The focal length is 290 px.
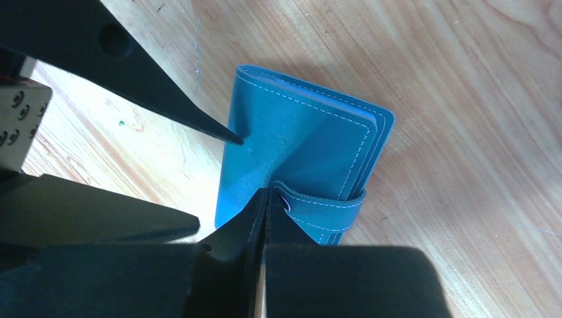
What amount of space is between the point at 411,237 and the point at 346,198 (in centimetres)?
5.5

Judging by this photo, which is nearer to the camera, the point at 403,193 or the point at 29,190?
the point at 29,190

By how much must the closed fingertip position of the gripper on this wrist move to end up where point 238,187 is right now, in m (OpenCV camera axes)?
(-0.016, -0.002, 0.013)

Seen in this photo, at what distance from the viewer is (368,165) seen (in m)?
0.134

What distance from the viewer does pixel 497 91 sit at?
0.115m

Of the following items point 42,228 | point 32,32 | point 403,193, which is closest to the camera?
point 32,32

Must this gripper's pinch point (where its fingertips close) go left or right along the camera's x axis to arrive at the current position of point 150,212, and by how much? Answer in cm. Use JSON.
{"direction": "left", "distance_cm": 5.3}

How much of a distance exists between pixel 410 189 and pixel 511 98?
2.29 inches

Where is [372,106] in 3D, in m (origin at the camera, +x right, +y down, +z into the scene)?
(0.043, -0.023, 0.132)

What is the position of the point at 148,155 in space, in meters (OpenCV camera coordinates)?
(-0.093, -0.002, 0.204)

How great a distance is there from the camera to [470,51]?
113 millimetres

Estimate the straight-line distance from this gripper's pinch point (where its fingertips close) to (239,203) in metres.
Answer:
0.025

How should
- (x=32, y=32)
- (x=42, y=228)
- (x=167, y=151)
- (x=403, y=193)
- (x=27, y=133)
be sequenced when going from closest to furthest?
1. (x=32, y=32)
2. (x=42, y=228)
3. (x=27, y=133)
4. (x=403, y=193)
5. (x=167, y=151)

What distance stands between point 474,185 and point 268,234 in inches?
4.24

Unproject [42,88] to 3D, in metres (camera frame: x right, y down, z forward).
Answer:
(-0.091, -0.027, 0.109)

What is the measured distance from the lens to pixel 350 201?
0.135 meters

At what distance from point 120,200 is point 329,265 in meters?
0.125

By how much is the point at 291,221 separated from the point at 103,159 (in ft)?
0.632

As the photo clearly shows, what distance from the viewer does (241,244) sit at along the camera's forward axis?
78 millimetres

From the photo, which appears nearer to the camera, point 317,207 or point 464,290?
point 317,207

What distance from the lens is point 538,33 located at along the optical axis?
0.340ft

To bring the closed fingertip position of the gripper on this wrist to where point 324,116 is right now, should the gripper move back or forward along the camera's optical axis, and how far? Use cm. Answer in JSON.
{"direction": "back", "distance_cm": 2.6}

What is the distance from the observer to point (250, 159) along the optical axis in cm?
14.9

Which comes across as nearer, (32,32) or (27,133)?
(32,32)

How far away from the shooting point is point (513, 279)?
0.484 feet

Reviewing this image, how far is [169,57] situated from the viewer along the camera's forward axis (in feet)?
0.536

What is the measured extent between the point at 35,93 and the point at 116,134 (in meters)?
0.106
